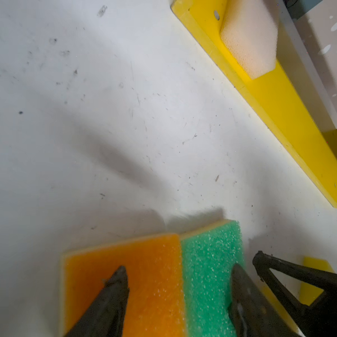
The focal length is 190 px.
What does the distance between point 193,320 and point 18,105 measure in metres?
0.165

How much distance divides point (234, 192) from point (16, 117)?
0.615 feet

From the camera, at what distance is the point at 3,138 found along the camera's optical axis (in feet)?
0.320

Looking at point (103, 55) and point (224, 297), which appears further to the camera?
point (224, 297)

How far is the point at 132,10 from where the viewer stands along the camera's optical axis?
0.151m

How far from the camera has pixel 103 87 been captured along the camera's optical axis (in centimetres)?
13.0

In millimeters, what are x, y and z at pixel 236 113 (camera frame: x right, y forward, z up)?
(83, 224, 62)

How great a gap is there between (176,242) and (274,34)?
0.848ft

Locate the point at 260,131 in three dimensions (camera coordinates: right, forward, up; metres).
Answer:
(0.128, 0.254, 0.047)

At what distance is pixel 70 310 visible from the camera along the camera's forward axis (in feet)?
0.292

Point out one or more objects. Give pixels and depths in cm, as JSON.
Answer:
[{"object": "orange sponge", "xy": [148, 277], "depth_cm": 11.5}, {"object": "cream sponge", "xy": [248, 38], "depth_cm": 19.9}, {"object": "green sponge", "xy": [210, 262], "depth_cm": 14.8}]

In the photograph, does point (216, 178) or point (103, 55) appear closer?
point (103, 55)

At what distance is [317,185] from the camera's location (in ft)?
1.181

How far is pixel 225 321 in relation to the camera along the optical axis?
0.497 ft

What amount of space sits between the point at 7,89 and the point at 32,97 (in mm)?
10

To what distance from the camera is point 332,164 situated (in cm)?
40.9

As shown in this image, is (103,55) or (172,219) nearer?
(103,55)

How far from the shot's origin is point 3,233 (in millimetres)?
94
